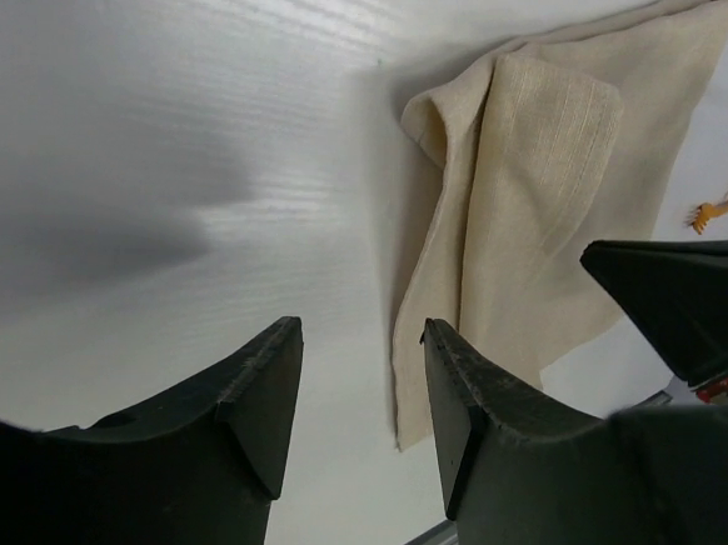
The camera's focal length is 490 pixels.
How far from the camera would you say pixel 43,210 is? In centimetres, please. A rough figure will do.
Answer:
13
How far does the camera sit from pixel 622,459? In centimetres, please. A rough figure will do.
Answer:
4
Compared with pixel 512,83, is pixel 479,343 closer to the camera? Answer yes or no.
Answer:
no
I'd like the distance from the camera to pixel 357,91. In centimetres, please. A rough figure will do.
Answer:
17
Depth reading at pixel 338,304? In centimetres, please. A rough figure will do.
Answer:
21
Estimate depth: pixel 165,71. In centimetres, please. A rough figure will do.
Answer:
13
